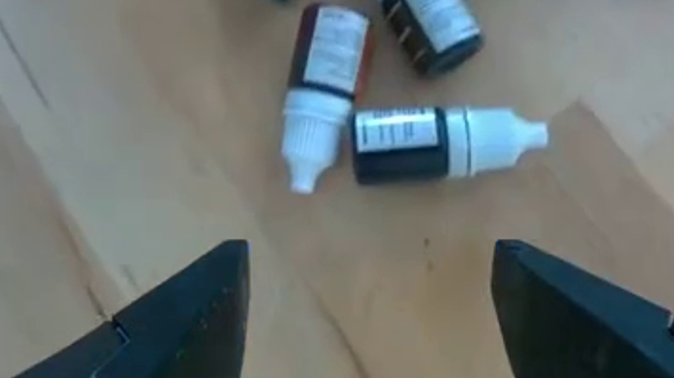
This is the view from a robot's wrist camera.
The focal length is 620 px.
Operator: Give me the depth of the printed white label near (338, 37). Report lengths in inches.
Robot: 6.1 in
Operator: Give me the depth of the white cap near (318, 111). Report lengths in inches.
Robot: 6.1 in
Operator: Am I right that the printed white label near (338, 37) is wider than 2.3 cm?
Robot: no
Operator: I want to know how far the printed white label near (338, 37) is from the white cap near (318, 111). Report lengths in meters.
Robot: 0.019 m
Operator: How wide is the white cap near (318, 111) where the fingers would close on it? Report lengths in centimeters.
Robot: 1.4 cm
